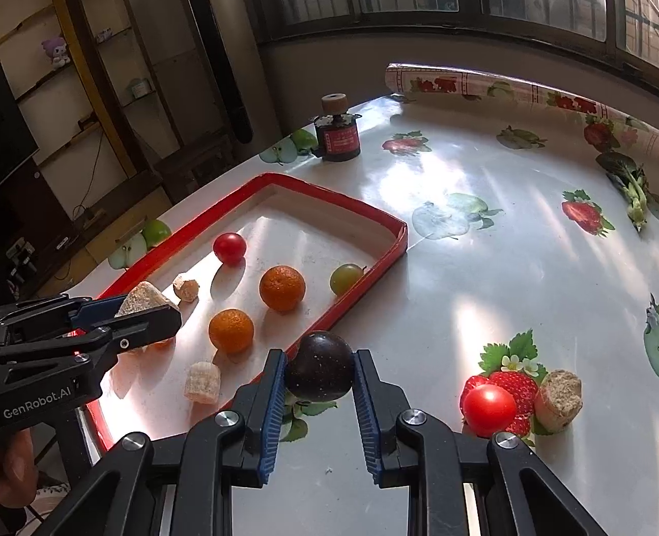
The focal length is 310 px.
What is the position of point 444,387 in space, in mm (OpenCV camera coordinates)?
(78, 79, 190)

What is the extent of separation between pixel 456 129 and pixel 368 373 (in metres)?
0.484

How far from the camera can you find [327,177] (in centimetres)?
40.0

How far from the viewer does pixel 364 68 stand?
1.409 m

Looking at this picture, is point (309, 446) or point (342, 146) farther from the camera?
point (342, 146)

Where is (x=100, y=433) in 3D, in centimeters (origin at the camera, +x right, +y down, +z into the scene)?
(-16.9, 12.2, 16.1)

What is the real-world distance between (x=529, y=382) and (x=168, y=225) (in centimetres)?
41.9

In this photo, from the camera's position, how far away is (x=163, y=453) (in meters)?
0.060

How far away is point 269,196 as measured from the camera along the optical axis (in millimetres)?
380

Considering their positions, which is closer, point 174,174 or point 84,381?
point 84,381

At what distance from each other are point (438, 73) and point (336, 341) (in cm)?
53.5

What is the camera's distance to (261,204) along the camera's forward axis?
373mm

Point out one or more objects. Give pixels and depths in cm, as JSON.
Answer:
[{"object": "red-rimmed tray", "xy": [345, 307], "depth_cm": 23.4}, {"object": "red tomato", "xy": [488, 409], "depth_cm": 15.1}, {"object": "dark purple round fruit", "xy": [320, 372], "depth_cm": 11.1}, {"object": "pale cork-like chunk", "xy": [559, 399], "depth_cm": 14.0}]

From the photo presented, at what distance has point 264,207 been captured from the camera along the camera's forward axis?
0.368 m

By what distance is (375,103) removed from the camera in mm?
546

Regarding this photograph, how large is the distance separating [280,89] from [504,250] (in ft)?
6.905

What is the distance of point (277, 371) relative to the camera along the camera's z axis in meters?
0.100

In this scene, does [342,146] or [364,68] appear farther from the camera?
[364,68]
